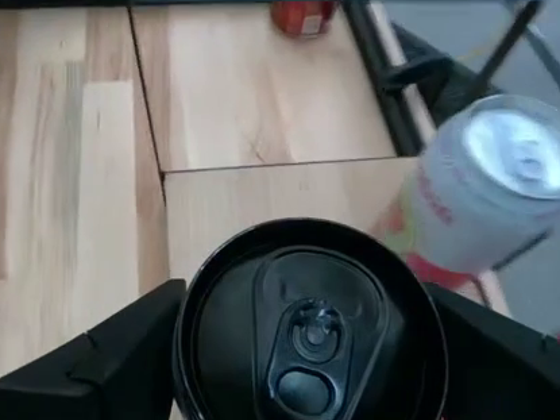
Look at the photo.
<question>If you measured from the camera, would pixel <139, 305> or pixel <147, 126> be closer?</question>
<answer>Pixel <139, 305>.</answer>
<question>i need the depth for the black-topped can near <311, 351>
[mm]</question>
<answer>Roughly 83 millimetres.</answer>
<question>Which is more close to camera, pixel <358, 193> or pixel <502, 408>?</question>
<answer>Pixel <502, 408>.</answer>
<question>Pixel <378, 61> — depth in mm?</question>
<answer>Roughly 435 millimetres.</answer>
